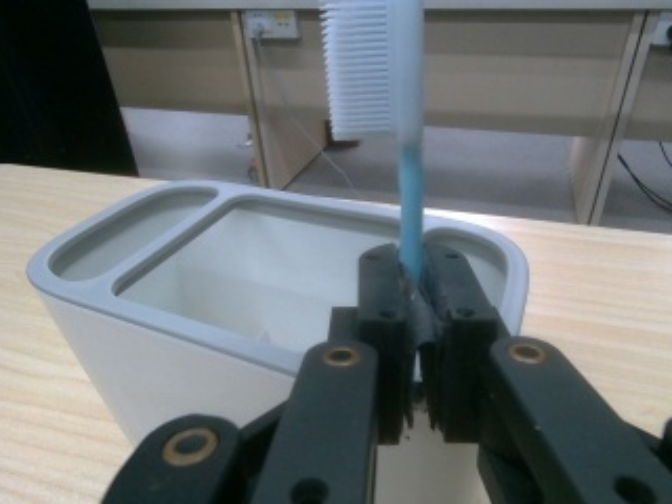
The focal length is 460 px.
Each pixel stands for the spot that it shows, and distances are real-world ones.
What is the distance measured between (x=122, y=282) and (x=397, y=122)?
9.6cm

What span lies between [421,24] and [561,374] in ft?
0.216

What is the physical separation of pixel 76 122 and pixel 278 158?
668mm

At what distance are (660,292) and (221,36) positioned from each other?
1.536 m

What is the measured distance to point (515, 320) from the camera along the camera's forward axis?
3.51 inches

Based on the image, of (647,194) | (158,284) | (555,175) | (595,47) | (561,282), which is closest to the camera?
(158,284)

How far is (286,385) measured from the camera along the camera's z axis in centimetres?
10.8

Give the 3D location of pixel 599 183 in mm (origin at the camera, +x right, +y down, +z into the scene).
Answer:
(846, -219, 1403)

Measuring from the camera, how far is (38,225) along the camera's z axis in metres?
0.410

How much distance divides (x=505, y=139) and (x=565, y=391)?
7.649 feet

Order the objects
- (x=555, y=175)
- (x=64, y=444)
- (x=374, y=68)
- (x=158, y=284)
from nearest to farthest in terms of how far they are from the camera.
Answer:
(x=374, y=68) < (x=158, y=284) < (x=64, y=444) < (x=555, y=175)

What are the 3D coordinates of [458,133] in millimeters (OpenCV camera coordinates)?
(627, -603, 2281)

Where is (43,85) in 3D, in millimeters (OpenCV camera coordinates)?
(-773, -443, 1256)

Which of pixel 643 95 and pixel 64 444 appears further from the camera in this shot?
pixel 643 95

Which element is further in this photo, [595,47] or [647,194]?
[647,194]

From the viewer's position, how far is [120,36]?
5.341 feet

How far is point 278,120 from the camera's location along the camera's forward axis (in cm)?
168.5

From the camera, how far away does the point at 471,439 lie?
0.079 meters

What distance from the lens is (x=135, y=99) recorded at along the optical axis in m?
1.761

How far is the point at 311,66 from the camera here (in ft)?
4.839

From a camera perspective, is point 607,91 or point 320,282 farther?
point 607,91

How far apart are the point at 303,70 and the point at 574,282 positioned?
4.499ft

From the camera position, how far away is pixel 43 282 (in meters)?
0.138
